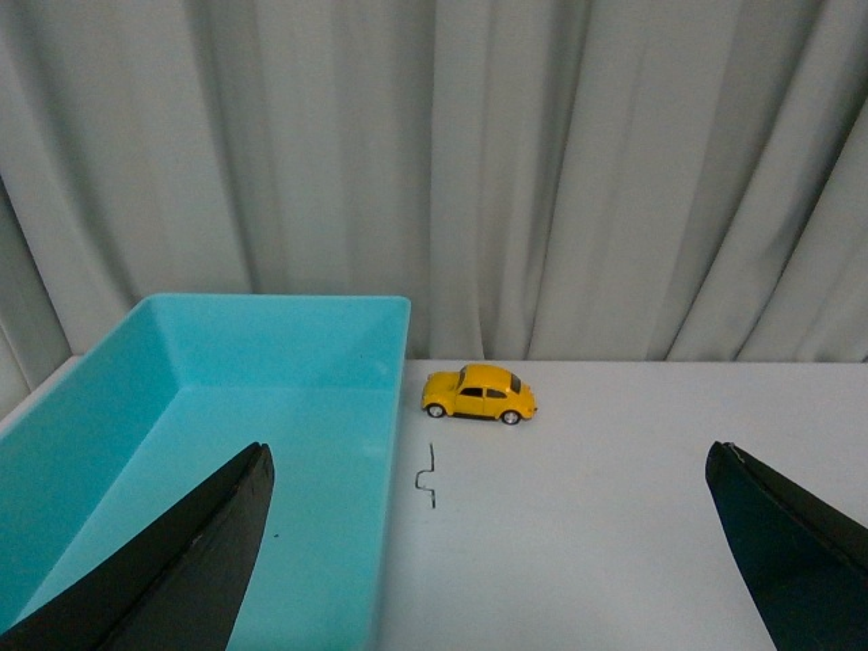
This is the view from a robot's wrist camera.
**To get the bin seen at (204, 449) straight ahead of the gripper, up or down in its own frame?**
down

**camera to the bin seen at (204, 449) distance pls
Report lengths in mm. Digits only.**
467

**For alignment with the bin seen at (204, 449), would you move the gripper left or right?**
left

